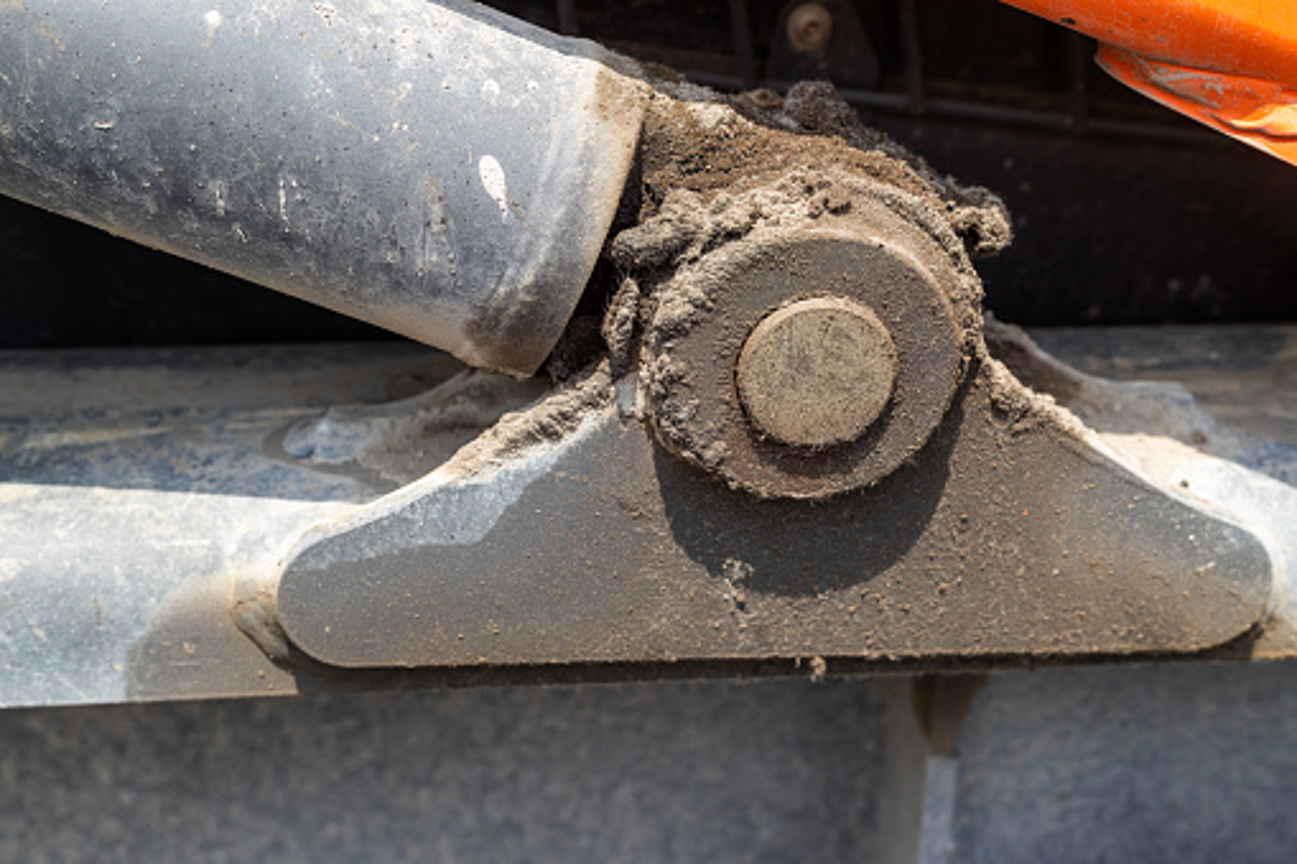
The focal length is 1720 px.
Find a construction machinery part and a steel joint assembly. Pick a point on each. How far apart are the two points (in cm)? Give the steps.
Construction machinery part: pixel (770, 567), depth ≈ 62.3 cm
Steel joint assembly: pixel (811, 352), depth ≈ 57.8 cm
Difference across the image ≈ 7.6 cm
Depth difference = 62.3 - 57.8 = 4.5 cm
Distance = √(difference across the image² + depth difference²) = √(7.6² + 4.5²) = 8.8 cm
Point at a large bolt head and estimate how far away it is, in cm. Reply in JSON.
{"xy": [816, 373], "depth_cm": 58.0}
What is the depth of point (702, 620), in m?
0.63
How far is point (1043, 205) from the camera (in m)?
0.79
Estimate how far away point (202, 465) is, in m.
0.67
